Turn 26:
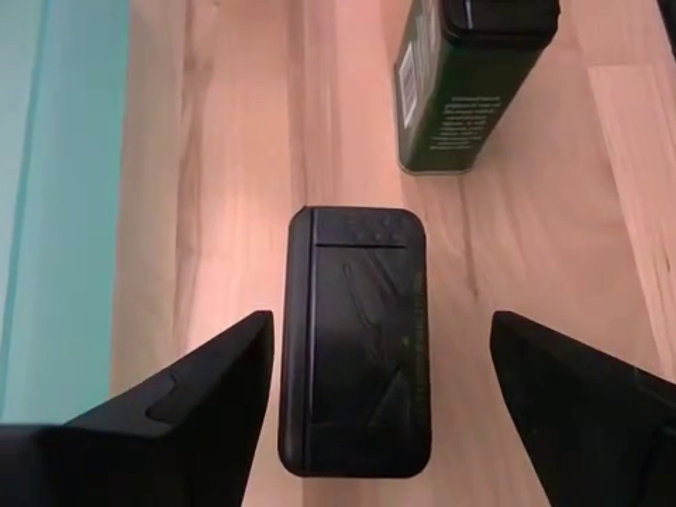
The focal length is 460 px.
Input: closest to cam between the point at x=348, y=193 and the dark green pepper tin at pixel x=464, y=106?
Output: dark green pepper tin at pixel x=464, y=106
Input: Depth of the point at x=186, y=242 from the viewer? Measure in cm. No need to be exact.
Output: 19
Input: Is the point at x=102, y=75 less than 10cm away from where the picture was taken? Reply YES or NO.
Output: NO.
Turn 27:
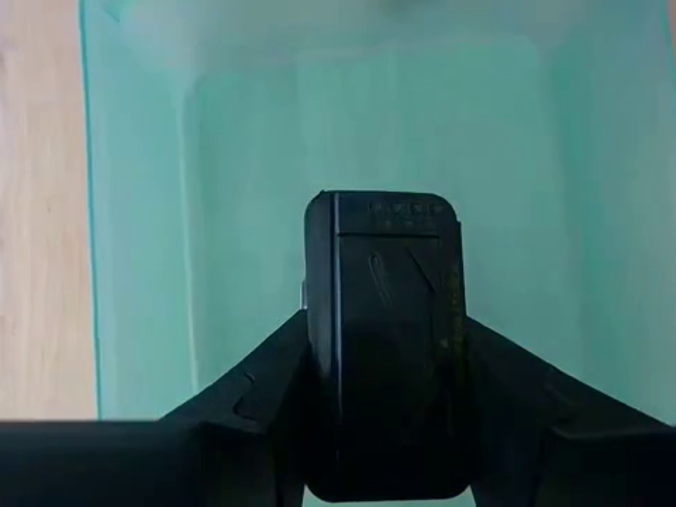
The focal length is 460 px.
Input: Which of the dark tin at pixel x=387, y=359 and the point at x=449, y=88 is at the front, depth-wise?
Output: dark tin at pixel x=387, y=359
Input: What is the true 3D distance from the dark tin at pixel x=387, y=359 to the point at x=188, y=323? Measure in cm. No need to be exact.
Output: 14
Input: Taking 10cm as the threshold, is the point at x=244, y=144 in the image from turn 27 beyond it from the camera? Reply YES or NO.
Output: YES.
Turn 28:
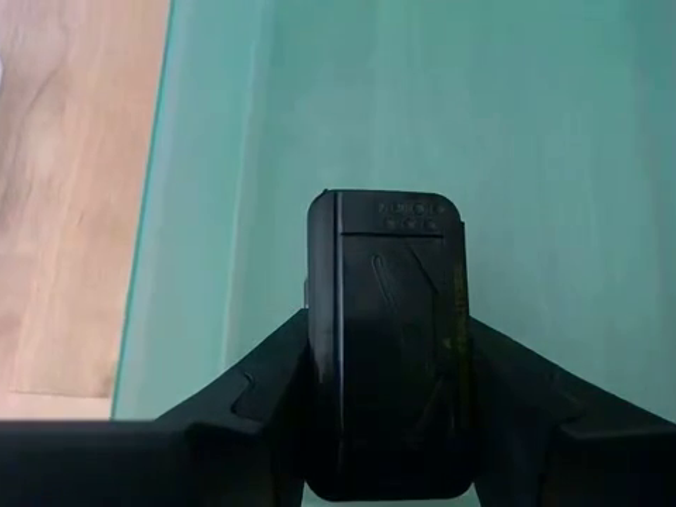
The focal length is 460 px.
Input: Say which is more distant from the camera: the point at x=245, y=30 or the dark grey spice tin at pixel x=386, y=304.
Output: point at x=245, y=30
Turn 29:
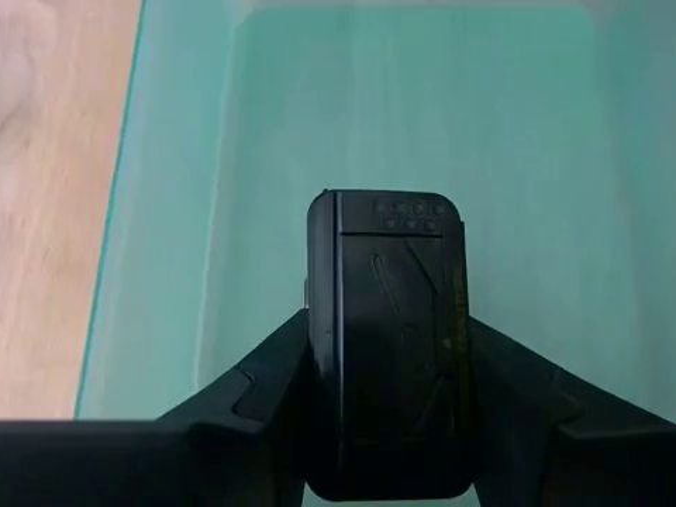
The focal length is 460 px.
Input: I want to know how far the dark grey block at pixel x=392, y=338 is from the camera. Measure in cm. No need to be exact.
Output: 8
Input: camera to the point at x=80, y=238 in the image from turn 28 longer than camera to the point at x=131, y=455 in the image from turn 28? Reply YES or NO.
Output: YES.
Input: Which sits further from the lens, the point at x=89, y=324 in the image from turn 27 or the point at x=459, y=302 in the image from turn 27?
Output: point at x=89, y=324 in the image from turn 27
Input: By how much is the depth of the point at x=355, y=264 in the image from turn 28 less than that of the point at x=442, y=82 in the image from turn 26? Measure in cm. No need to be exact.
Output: 5
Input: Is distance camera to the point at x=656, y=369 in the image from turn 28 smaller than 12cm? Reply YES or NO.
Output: NO.
